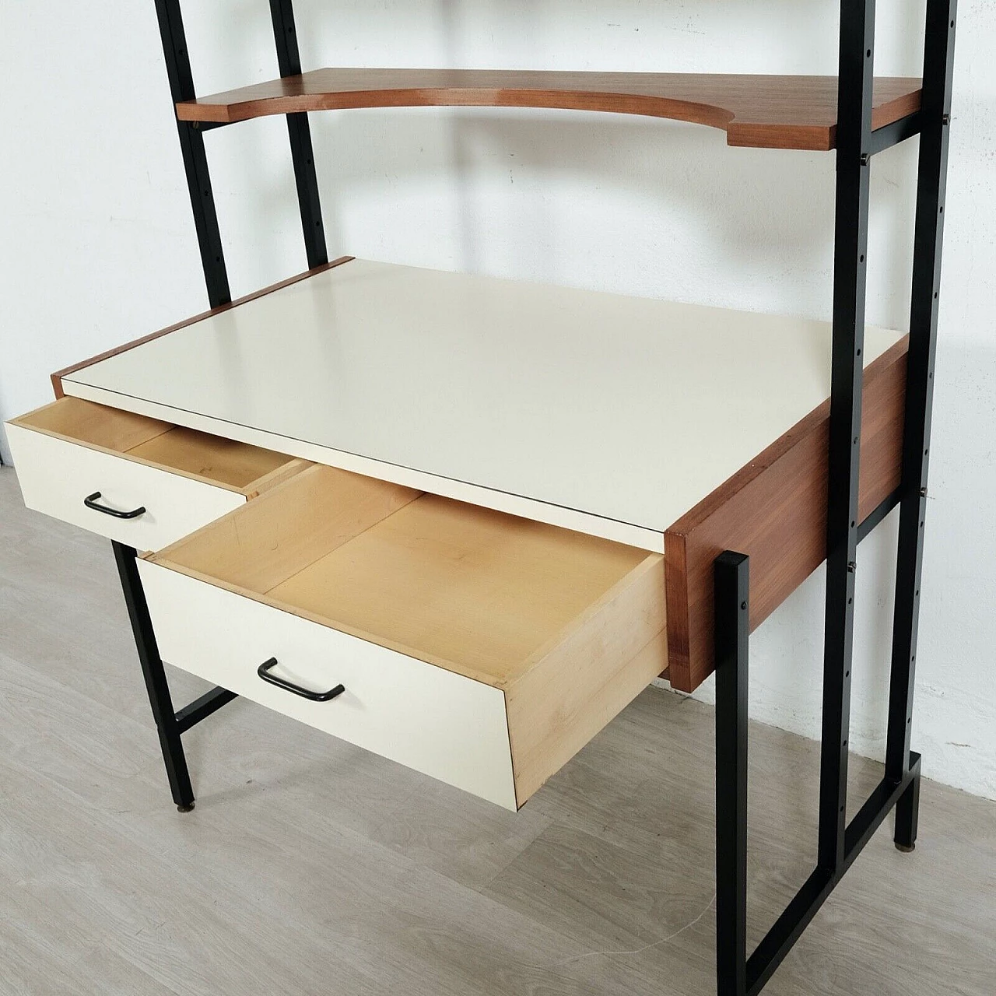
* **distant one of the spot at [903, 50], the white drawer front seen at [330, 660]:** The spot at [903, 50].
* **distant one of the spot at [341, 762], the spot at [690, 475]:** The spot at [341, 762].
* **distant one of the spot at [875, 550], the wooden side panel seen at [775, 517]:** The spot at [875, 550].
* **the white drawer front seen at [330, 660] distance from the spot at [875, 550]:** 3.6 feet.
